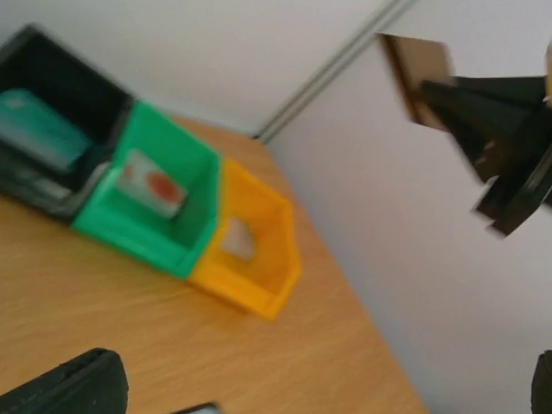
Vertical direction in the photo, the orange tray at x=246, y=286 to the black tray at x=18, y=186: up.
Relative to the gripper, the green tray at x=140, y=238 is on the left.
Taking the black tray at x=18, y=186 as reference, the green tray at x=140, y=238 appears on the right side in the photo.
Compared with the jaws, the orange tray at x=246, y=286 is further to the left in the image.
